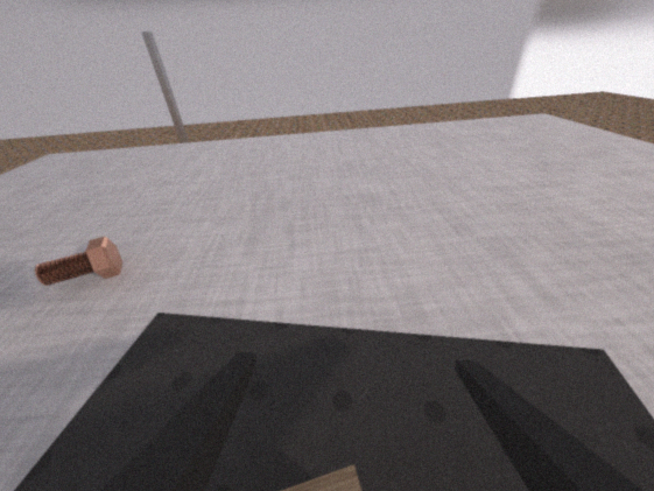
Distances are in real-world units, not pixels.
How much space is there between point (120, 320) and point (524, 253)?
0.858ft

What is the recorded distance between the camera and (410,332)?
0.484 ft

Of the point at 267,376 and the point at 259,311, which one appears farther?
the point at 259,311

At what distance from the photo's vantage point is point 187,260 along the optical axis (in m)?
0.211

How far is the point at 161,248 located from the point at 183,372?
124 millimetres

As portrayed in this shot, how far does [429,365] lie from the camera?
132mm

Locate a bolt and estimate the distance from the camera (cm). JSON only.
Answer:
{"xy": [83, 264], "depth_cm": 18.9}

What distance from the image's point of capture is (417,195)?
274 millimetres

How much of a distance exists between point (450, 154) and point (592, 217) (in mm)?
174

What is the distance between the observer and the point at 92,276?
0.663 feet

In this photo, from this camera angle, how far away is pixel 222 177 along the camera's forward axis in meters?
0.343

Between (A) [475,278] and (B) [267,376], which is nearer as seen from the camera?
(B) [267,376]

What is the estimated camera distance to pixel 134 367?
14.0 centimetres

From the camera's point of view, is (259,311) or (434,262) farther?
(434,262)

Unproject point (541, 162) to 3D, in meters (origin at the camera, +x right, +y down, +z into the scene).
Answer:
(0.246, -0.095, 0.320)

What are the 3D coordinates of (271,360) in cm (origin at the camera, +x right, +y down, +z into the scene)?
(-2.7, 5.6, 13.9)

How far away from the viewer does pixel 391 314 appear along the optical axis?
15.8 centimetres

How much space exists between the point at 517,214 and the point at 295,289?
19.5cm
